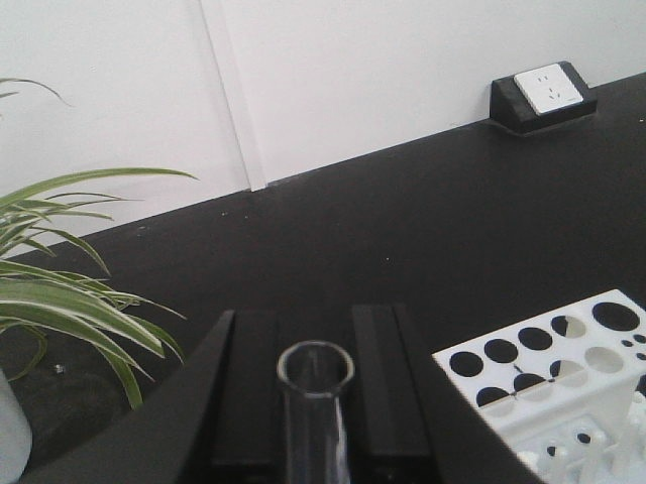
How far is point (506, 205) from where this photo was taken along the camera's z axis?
2.194ft

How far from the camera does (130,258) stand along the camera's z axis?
70.8cm

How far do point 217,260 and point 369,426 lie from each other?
607mm

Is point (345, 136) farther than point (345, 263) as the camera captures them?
Yes

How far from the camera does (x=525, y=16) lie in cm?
81.8

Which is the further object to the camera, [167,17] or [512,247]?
[167,17]

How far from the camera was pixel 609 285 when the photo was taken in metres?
0.519

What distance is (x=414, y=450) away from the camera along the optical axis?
0.241ft

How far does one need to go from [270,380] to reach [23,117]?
715 mm

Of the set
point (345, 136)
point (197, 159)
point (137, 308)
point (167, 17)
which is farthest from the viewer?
point (345, 136)

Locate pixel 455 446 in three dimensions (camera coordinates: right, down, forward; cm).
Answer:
(2.1, 3.3, 7.2)

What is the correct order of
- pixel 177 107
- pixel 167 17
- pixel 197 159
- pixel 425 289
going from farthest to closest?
1. pixel 197 159
2. pixel 177 107
3. pixel 167 17
4. pixel 425 289

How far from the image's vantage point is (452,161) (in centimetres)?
78.6

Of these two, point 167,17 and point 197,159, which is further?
point 197,159

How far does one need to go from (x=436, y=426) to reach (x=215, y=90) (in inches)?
27.82

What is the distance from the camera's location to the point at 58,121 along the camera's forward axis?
0.688m

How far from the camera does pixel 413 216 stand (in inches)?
26.80

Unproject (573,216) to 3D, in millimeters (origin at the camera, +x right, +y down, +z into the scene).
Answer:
(326, -4, 624)

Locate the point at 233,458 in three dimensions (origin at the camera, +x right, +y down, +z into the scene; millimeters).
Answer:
(-12, 36, 74)

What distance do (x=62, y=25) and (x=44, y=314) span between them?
44.0 centimetres

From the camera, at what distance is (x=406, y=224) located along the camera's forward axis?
0.670m

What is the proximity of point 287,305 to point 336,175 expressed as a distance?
299 millimetres

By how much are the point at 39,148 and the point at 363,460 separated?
2.444ft
